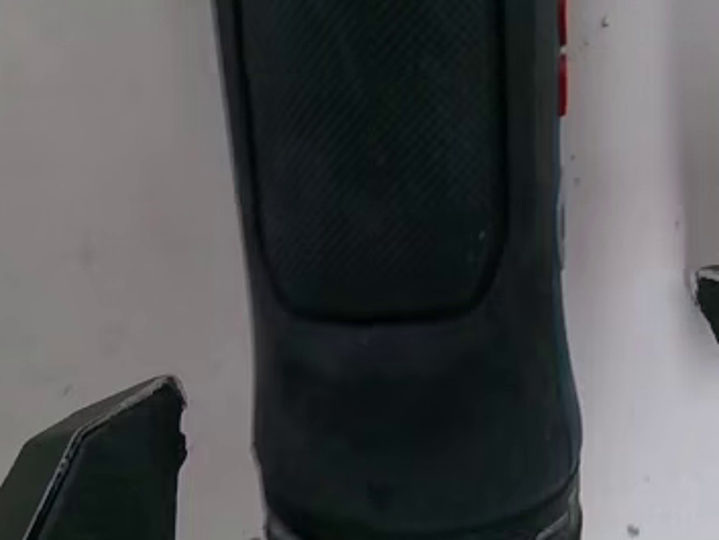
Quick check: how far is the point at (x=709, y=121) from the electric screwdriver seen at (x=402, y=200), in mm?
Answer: 44
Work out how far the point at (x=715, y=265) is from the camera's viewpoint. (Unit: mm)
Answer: 103
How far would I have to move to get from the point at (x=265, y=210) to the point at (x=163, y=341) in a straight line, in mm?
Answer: 41
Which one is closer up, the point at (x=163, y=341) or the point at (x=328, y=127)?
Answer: point at (x=328, y=127)
